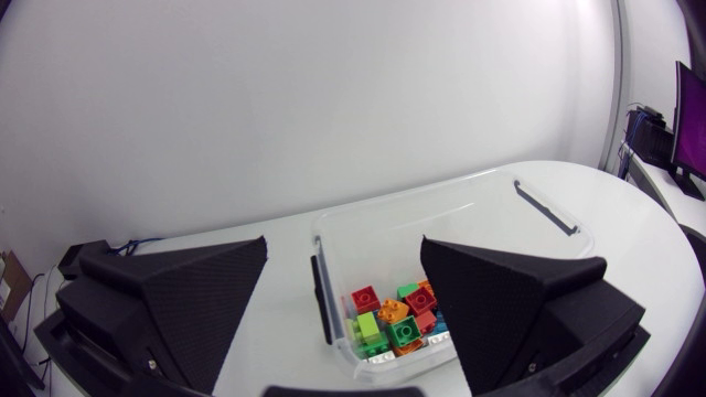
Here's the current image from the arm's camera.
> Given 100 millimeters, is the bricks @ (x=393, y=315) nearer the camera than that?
no
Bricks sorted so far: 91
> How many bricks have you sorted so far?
I have sorted 91 bricks so far.
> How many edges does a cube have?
Twelve edges
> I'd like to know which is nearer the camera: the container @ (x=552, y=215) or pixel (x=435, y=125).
the container @ (x=552, y=215)
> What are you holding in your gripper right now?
Nothing
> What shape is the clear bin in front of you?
It is roughly rectangular with rounded corners.
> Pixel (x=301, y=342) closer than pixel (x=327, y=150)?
yes
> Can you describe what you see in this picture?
A clear plastic bin with colorful toy bricks in it sits on a white table against a white wall, with my open black gripper fingers in the foreground.
